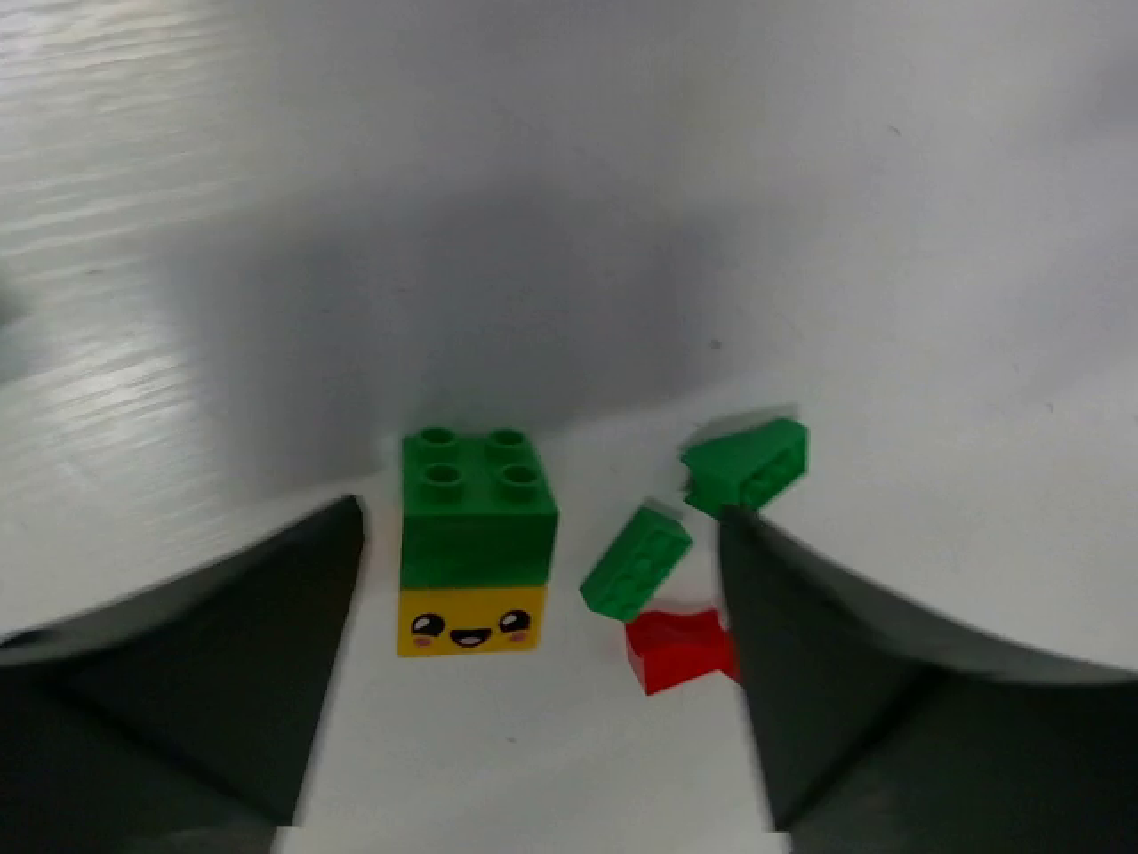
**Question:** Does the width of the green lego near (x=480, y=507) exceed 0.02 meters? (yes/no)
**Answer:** yes

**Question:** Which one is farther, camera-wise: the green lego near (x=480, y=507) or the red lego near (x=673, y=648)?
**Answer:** the red lego

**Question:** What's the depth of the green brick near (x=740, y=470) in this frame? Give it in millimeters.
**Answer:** 179 millimeters

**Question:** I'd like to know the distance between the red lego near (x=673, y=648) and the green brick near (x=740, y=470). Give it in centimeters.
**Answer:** 6.3 centimeters

